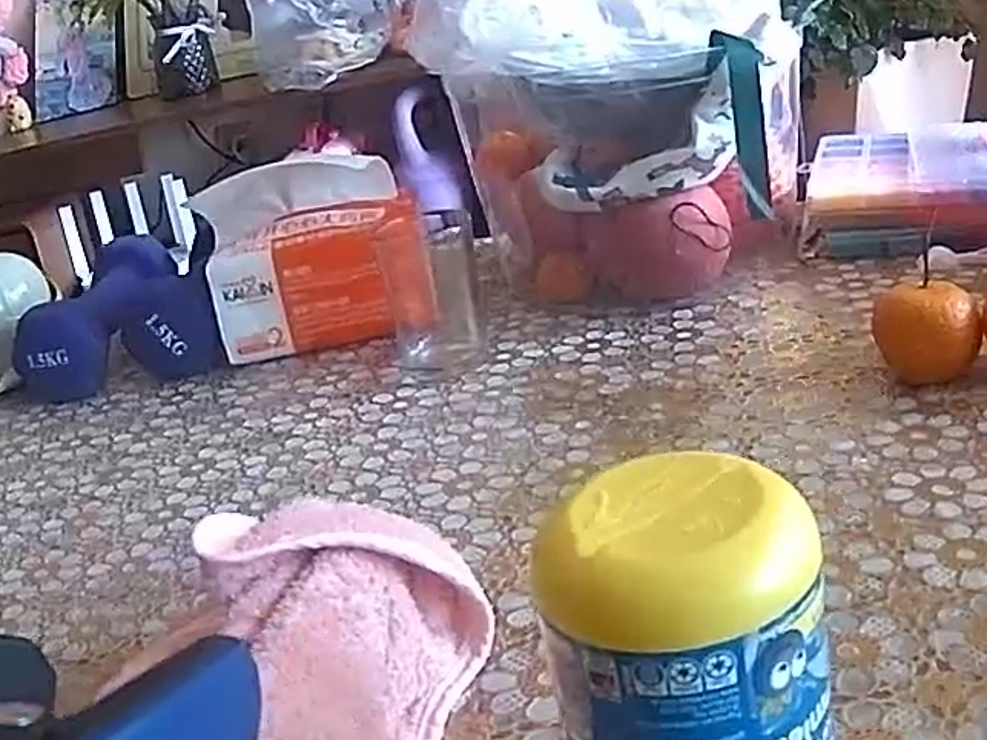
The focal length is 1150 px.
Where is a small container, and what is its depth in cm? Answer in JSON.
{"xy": [679, 571], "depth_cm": 21.8}
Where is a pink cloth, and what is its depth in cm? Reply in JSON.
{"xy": [364, 621], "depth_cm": 31.2}
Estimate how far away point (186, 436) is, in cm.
57.3
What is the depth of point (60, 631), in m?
0.414
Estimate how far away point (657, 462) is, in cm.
25.0
